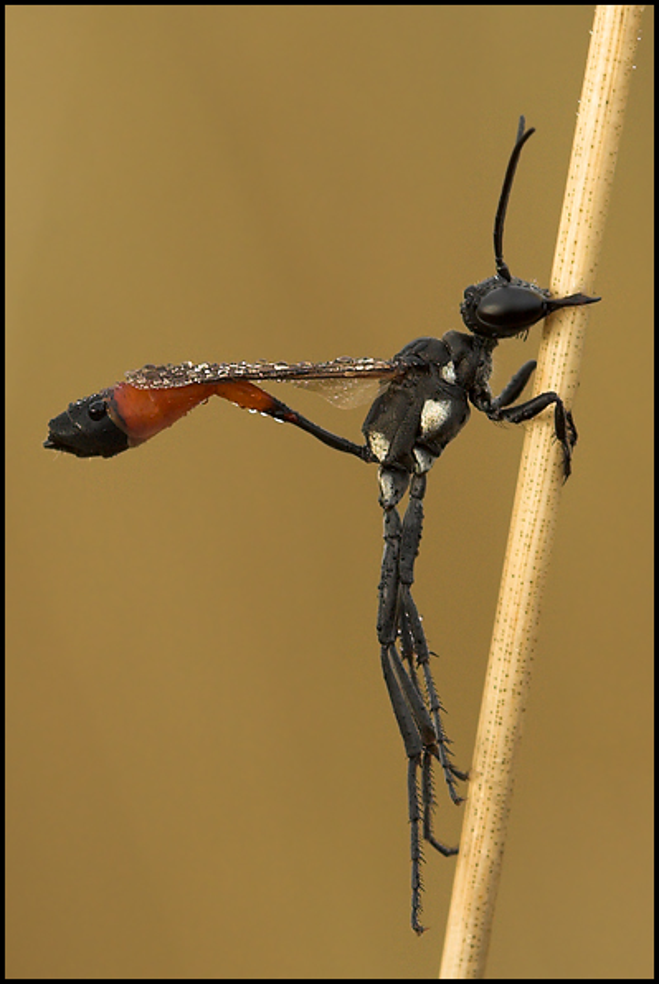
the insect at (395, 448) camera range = 39 mm
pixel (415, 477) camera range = 39 mm
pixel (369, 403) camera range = 40 mm
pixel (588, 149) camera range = 32 mm
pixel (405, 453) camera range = 39 mm
